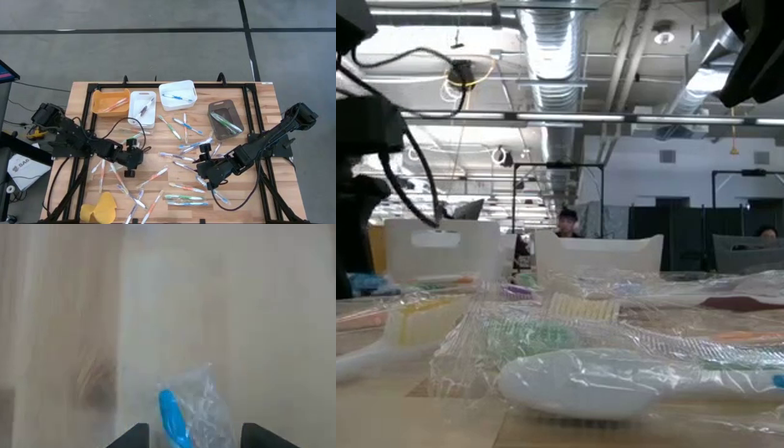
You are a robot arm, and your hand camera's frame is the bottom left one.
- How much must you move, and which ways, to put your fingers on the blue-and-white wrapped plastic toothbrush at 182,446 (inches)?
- 0.2 inches to the left; 0.3 inches down; 0.2 inches forward
